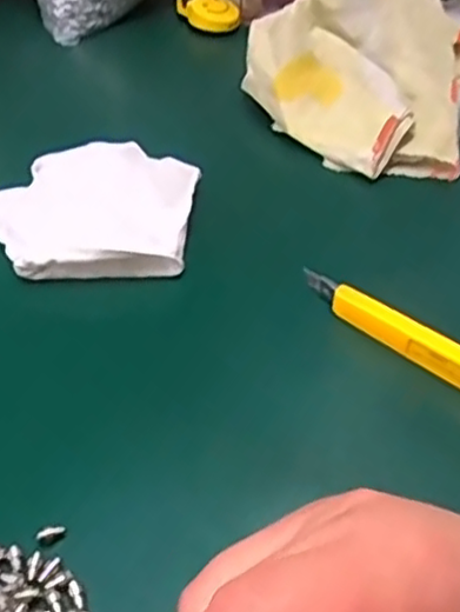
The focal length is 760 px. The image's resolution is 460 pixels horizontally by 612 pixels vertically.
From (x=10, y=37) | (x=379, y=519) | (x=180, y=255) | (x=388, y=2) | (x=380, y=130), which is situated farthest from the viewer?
(x=10, y=37)

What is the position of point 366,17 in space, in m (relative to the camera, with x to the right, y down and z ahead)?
(0.096, -0.204, 0.524)

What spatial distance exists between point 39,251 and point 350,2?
0.293 metres

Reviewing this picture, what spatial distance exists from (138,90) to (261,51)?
0.147m

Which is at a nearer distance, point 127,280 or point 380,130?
point 127,280

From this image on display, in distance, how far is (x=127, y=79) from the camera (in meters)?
0.647

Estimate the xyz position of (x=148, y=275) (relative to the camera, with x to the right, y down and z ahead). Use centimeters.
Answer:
(-4.2, -1.6, 39.8)

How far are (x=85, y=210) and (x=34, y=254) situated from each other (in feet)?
0.130

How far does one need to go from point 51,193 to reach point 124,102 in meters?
0.239

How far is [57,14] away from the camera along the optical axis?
0.608 meters

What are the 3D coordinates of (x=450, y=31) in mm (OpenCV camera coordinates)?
(162, -202, 545)

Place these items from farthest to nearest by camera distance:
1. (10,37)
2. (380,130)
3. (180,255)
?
1. (10,37)
2. (380,130)
3. (180,255)

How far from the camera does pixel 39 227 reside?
0.400 m

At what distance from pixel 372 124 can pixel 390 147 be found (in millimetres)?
23

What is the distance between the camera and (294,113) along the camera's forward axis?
49.9 centimetres

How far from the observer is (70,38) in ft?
2.000

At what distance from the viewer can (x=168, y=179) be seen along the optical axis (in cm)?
43.0

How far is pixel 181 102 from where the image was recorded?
0.593 meters

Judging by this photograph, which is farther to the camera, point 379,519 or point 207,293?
point 207,293

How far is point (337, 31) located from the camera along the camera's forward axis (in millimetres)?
530

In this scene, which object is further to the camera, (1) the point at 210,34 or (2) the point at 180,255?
(1) the point at 210,34

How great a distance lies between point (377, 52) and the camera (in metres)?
0.529

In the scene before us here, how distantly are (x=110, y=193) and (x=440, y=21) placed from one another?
289 mm
